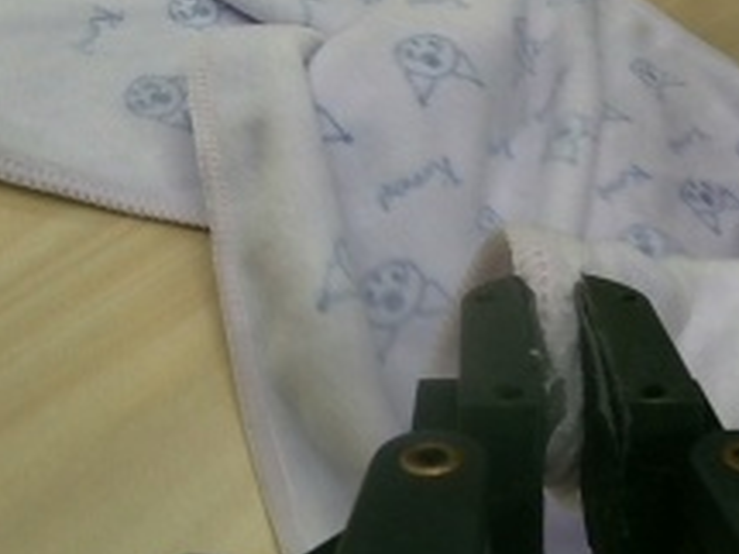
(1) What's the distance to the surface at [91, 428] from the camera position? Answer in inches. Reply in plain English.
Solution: In this image, the depth of the surface at [91, 428] is roughly 7.4 inches.
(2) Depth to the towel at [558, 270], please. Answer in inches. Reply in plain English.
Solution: The towel at [558, 270] has a depth from the camera of 4.3 inches.
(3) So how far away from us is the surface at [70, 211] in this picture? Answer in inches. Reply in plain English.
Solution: From where the picture was taken, the surface at [70, 211] is about 8.9 inches away.
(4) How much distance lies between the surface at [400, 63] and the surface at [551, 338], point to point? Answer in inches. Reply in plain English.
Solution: The 3D distance between the surface at [400, 63] and the surface at [551, 338] comes to 5.9 inches.
